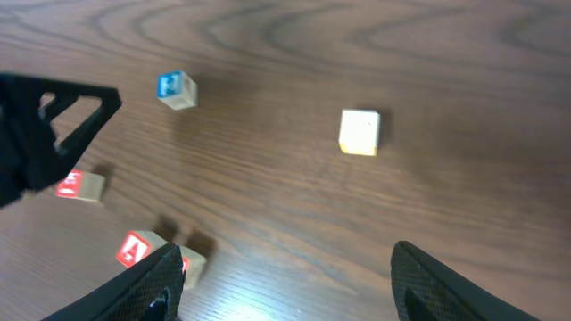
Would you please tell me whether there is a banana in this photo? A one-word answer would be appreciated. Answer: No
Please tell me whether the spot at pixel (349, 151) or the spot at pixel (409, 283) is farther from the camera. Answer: spot at pixel (349, 151)
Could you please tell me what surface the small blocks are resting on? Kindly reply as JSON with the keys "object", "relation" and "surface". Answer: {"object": "small blocks", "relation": "on", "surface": "brown wood-grain surface"}
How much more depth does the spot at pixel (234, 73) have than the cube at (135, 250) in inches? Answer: 2.4
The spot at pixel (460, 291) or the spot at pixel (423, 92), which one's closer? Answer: spot at pixel (460, 291)
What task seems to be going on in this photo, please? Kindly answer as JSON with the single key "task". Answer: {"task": "possibly picking up or arranging small blocks with a gripper"}
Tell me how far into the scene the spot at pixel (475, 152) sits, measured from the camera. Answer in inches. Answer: 9.6
